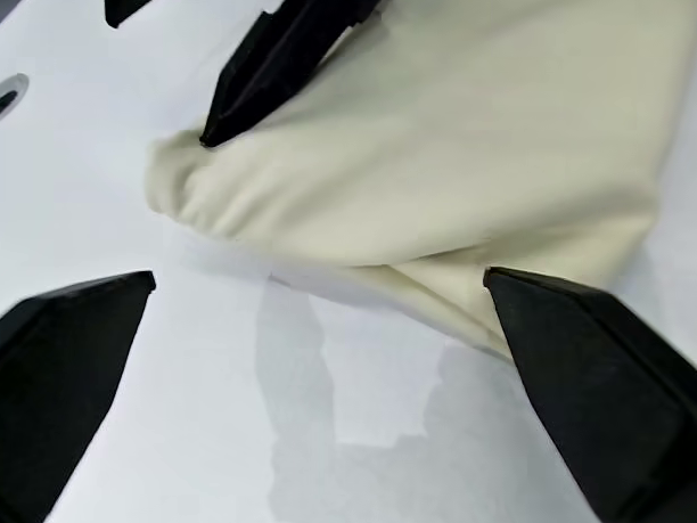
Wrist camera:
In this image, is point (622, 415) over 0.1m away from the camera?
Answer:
no
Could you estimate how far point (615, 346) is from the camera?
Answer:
Roughly 0.056m.
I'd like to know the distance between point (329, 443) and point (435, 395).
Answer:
Somewhere around 0.044m.
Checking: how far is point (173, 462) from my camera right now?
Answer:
Point (173, 462) sits about 0.139m away.
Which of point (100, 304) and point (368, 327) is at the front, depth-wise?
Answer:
Point (100, 304) is closer to the camera.
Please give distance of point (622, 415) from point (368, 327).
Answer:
roughly 0.092m
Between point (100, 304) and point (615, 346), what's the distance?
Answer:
Roughly 0.100m in a straight line.
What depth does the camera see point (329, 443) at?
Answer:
Its depth is about 0.128m.
